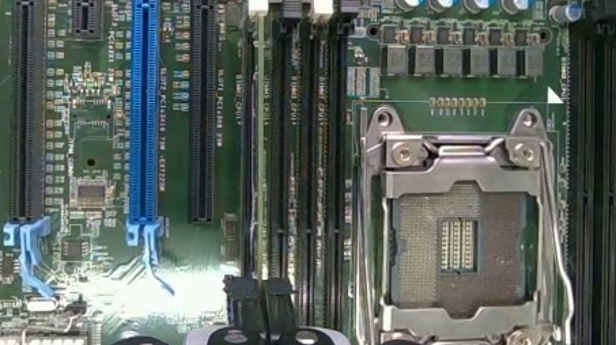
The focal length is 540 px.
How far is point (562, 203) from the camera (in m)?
0.20
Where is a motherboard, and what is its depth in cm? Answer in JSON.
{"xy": [123, 86], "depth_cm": 19.4}
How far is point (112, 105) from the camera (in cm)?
19.3
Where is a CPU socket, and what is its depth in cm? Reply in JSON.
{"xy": [458, 208], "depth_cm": 19.7}
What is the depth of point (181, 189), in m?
0.20
